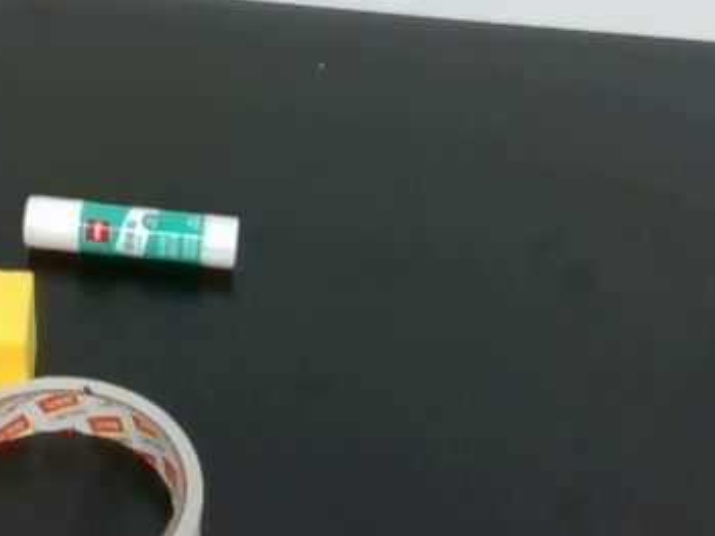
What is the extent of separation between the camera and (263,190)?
0.561m

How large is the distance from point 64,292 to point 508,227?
20.4 centimetres

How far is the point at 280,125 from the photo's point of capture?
604 millimetres

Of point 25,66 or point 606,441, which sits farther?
point 25,66

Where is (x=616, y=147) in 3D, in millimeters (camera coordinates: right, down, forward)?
(129, -60, 630)

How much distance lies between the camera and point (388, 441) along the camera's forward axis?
0.454m

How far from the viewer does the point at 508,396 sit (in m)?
0.482

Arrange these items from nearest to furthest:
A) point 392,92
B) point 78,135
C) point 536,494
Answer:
point 536,494 → point 78,135 → point 392,92

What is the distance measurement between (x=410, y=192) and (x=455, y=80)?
0.107m

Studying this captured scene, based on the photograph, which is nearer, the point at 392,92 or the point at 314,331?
the point at 314,331

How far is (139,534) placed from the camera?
40.5 cm

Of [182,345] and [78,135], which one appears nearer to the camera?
[182,345]

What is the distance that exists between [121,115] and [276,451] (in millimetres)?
221

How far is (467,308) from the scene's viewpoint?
0.519 m

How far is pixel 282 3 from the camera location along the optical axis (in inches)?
27.46

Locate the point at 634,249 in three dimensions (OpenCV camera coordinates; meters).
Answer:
(0.125, -0.008, 0.567)

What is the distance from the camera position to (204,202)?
548mm

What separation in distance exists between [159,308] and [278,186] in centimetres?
10.2

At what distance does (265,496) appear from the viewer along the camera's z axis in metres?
0.426

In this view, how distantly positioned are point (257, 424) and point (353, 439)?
1.40 inches

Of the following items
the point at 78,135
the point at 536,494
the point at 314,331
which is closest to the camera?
the point at 536,494

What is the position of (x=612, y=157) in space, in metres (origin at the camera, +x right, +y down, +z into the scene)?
(0.126, -0.054, 0.622)

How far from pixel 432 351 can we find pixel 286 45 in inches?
9.29
